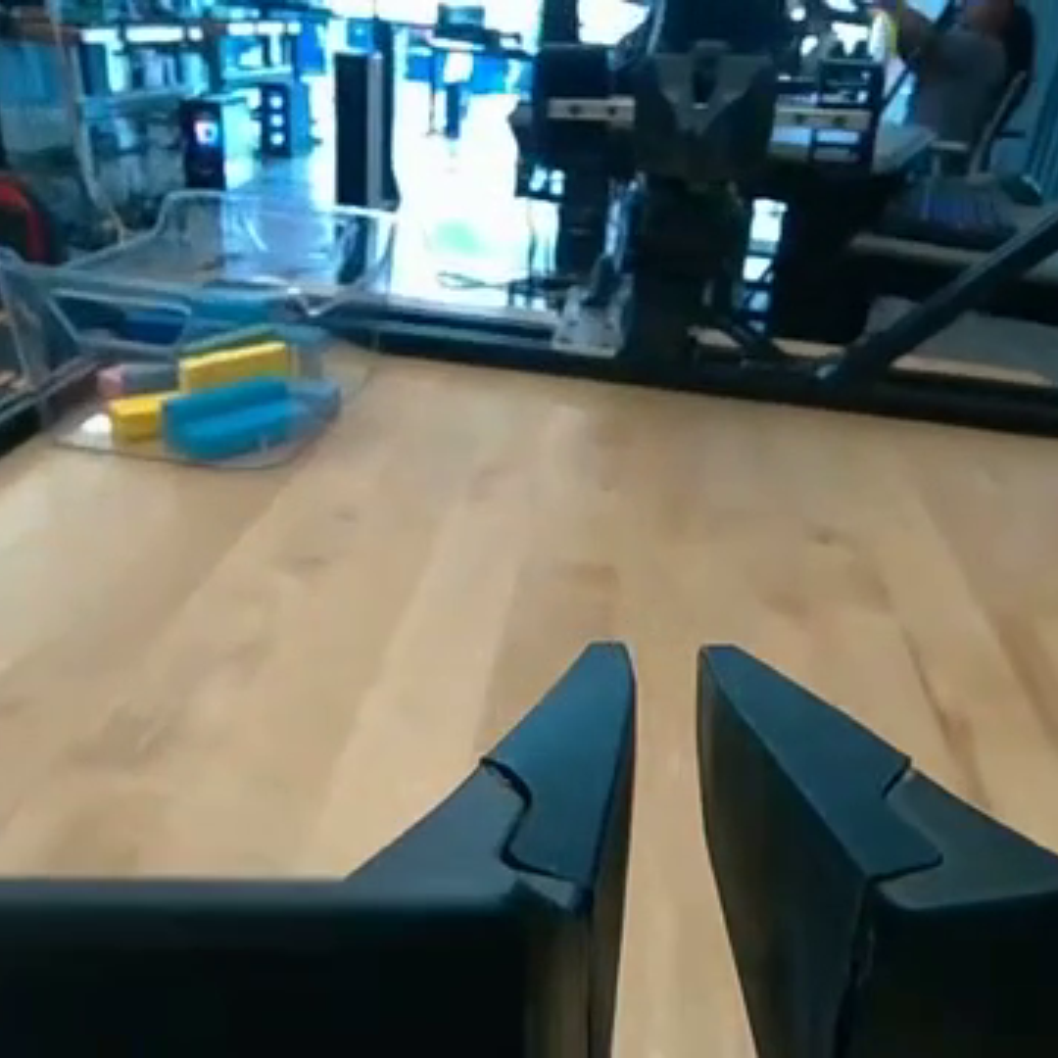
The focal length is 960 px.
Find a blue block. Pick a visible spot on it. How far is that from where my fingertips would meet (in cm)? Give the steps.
Where the fingertips would meet: at (662, 706), depth ≈ 11.0 cm
Blue block: at (245, 430), depth ≈ 55.4 cm
Ahead = object depth - fingertip depth = 55.4 - 11.0 = 44.4 cm
Right of the fingertips ≈ -20.2 cm
Down from the fingertips ≈ -8.3 cm
Straight-line distance = sqrt(ahead^2 + right^2 + down^2) = sqrt(44.4^2 + (-20.2)^2 + (-8.3)^2) = 49.5 cm
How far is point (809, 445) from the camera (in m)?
0.656
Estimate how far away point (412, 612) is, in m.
0.430
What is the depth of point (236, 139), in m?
4.296
